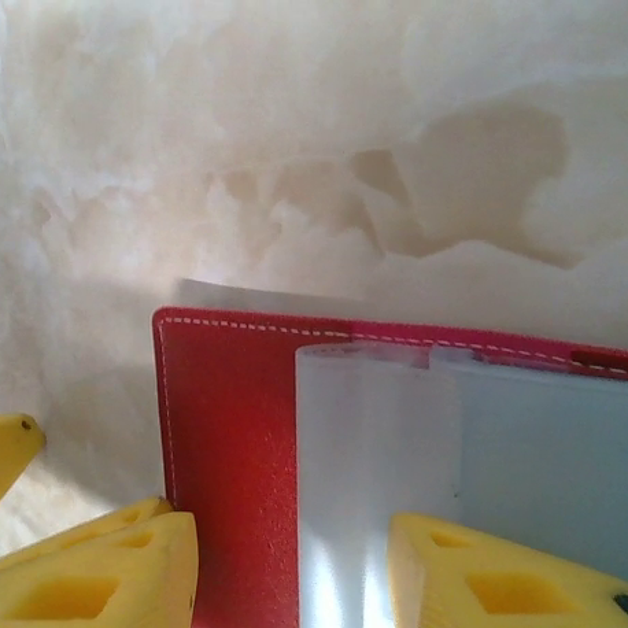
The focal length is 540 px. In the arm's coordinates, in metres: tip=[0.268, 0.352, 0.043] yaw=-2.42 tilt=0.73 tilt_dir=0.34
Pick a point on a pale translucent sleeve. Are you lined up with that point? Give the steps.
Pale translucent sleeve: pixel (351, 453)
Where the gripper would land, going straight down: (390, 472)
Error right in the picture ≈ -0.010 m
Error up in the picture ≈ 0.002 m
Picture right, in the arm's axes = (cos(yaw), sin(yaw)) = (cos(-2.42), sin(-2.42)) = (-0.751, -0.661)
Picture up, in the arm's axes = (-sin(yaw), cos(yaw)) = (0.661, -0.751)
Move = error right * picture right + error up * picture up = -0.010 * (-0.751, -0.661) + 0.002 * (0.661, -0.751) = (0.009, 0.005) m
Target = tip + move = (0.268, 0.352) + (0.009, 0.005) = (0.277, 0.357) m
Distance to move = sqrt(0.009^2 + 0.005^2) = 0.010 m
Lined up (within 0.02 m)? 0.010 < 0.02, so yes
